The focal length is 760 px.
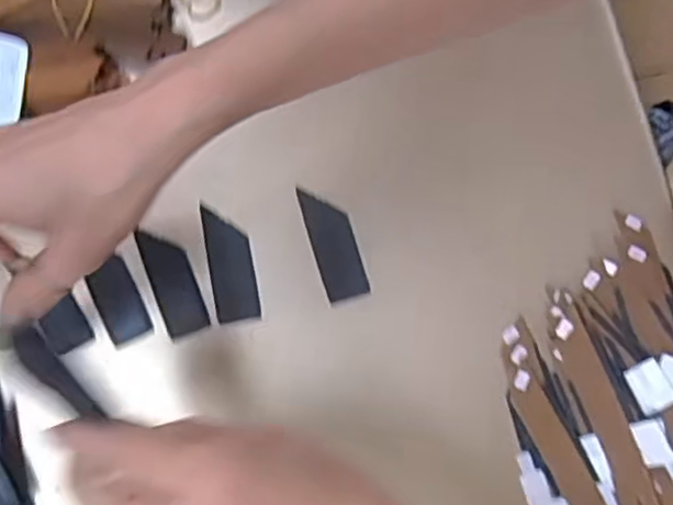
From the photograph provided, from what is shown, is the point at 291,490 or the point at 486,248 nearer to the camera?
the point at 291,490

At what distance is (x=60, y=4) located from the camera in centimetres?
39.5

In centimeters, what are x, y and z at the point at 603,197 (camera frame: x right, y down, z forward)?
(14.5, -3.0, 41.0)

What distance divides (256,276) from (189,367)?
0.191 ft

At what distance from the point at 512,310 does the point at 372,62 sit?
149 mm

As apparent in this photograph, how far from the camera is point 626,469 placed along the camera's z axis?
36.7 centimetres

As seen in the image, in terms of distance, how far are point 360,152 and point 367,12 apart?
89 millimetres

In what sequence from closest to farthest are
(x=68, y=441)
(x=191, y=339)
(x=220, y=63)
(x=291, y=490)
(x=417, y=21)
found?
(x=291, y=490), (x=68, y=441), (x=220, y=63), (x=417, y=21), (x=191, y=339)

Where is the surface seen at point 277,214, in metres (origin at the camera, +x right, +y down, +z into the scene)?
(-0.032, -0.020, 0.404)

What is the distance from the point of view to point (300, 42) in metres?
0.32

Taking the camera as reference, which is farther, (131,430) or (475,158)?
(475,158)

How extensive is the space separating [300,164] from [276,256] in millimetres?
51

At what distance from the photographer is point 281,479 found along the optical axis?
0.25 metres

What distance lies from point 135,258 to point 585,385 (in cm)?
23.9

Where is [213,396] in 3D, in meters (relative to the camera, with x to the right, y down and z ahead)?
(-0.063, 0.074, 0.386)

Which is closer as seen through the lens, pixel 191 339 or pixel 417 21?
pixel 417 21

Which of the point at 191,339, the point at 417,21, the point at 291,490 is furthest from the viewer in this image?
the point at 191,339

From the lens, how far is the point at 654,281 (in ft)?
1.27

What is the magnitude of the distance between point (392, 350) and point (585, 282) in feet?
0.35

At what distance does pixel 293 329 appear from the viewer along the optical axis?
39.3 cm

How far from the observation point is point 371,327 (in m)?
0.40

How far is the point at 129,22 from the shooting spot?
405 mm

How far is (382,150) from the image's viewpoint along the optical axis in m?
0.40
